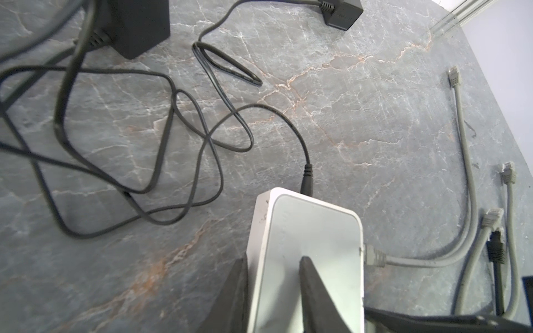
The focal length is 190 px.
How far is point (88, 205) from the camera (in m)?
0.087
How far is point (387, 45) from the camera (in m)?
0.262
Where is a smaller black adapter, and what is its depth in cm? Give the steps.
Position in the image: (341, 12)
Opposite edges: (322, 15), (360, 15)
Size in the image = 360 - 322 = 38 px
Actual size ≈ 4.0 cm
Depth = focal length * actual size / size in the image = 190 * 4.0 / 38 = 20.0 cm
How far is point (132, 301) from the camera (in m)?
0.085
